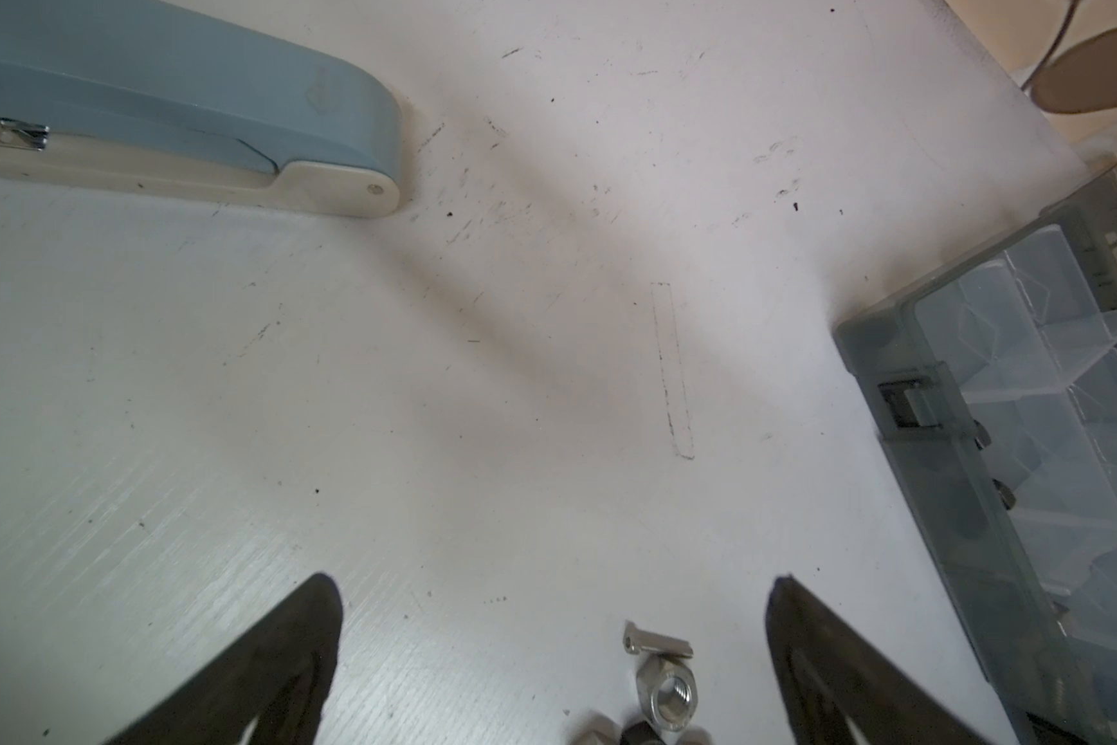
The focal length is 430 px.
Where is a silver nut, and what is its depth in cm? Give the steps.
Position in the image: (665, 679)
Endpoints: (639, 697), (696, 688)
Apparent span = √((696 - 639)² + (697 - 688)²) = 58 px
Real span ≈ 2.6 cm
Depth = focal length · real span / apparent span = 430 · 2.6 / 58 = 19.3 cm
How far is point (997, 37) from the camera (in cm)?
38.4
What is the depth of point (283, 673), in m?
0.077
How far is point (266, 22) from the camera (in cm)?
20.1
